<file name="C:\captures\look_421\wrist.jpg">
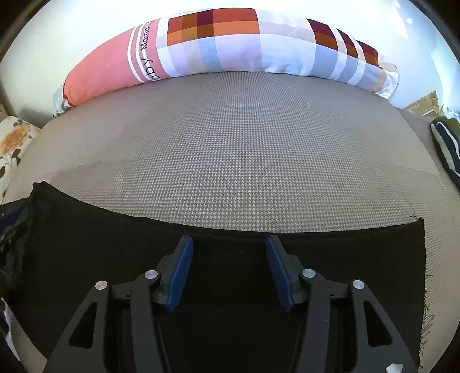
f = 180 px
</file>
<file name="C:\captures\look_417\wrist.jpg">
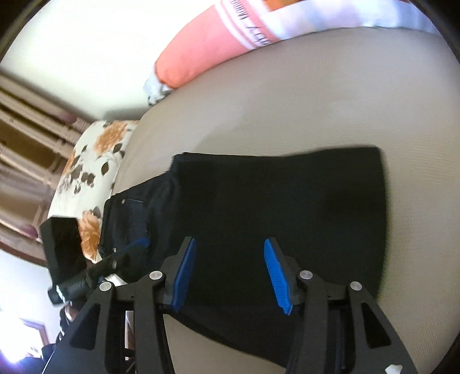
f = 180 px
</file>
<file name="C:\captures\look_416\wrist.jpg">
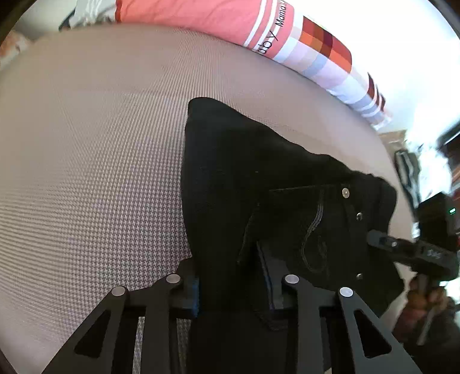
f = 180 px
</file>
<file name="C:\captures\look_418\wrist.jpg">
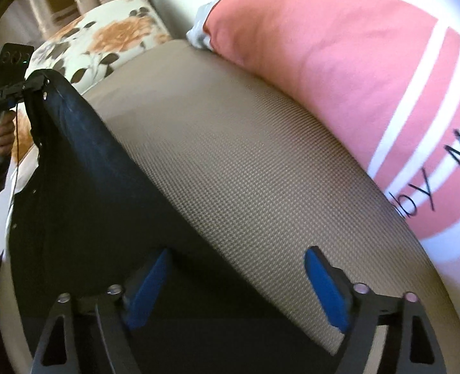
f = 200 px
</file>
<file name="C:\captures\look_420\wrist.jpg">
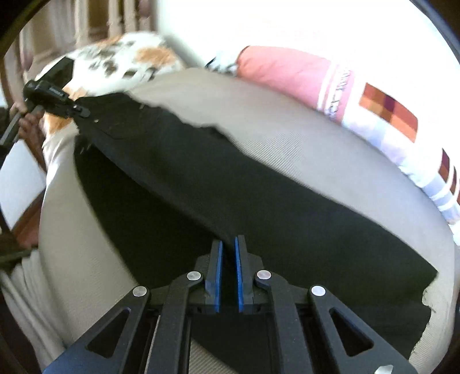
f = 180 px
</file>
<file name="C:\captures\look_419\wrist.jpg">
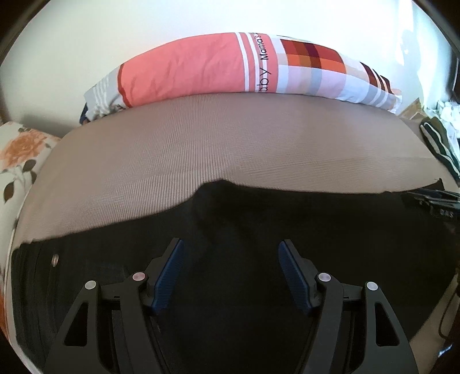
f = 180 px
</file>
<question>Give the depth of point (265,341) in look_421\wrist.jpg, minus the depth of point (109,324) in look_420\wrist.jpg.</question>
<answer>42 mm</answer>
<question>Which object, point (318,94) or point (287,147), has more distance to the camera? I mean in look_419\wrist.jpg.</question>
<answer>point (318,94)</answer>
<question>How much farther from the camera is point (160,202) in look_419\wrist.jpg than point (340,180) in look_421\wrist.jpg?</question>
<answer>31 mm</answer>
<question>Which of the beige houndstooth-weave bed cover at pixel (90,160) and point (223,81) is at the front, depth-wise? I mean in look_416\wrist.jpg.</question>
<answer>the beige houndstooth-weave bed cover at pixel (90,160)</answer>
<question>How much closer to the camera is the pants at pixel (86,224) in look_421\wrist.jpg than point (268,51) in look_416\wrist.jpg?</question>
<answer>180 mm</answer>
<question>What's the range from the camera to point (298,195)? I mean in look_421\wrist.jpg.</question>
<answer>152 mm</answer>
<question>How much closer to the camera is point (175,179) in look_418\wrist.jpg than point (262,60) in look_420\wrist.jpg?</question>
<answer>225 mm</answer>
